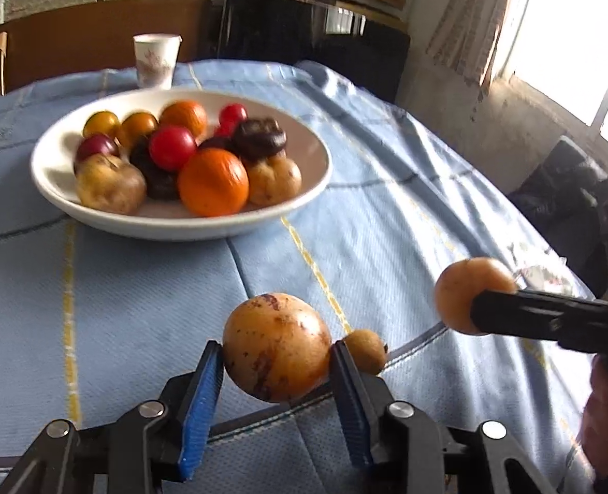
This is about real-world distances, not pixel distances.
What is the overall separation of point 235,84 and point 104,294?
453mm

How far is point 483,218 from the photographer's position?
35.1cm

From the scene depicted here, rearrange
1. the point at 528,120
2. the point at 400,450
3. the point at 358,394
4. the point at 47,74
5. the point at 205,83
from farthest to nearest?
1. the point at 528,120
2. the point at 47,74
3. the point at 205,83
4. the point at 358,394
5. the point at 400,450

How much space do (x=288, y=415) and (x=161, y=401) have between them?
8.1cm

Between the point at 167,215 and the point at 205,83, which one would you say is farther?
the point at 205,83

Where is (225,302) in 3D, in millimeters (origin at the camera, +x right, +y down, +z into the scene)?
(-45, 32, 178)

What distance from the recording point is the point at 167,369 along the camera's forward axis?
0.139m

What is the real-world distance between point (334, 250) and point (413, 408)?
166 mm

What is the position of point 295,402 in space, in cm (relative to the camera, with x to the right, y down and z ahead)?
(-0.3, 7.7, 14.5)

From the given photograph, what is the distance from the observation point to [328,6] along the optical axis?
43.23 inches

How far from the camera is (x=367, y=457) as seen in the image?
0.064 meters

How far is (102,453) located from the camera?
5.3 cm

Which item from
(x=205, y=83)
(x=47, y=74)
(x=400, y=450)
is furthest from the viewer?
(x=47, y=74)

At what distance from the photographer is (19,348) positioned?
0.114m

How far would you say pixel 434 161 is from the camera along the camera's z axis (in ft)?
1.377

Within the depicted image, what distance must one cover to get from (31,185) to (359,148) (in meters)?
0.371

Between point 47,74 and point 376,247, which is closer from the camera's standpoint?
point 376,247

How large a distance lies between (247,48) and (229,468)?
4.382 ft

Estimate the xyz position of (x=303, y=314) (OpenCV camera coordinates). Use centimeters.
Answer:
(0.0, 2.5, 11.8)

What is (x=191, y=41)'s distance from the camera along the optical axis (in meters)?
1.021

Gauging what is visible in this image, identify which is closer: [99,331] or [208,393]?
[208,393]

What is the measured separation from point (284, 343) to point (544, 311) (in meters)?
0.113

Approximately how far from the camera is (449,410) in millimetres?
159
